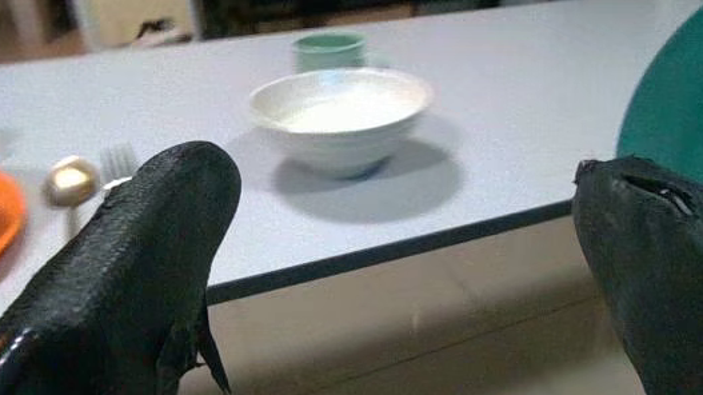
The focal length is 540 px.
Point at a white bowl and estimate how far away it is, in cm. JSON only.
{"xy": [346, 115], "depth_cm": 53.5}
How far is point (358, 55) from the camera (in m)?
0.596
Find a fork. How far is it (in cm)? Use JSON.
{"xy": [120, 164], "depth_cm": 50.0}
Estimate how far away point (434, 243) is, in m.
0.392
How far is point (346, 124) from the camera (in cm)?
53.1
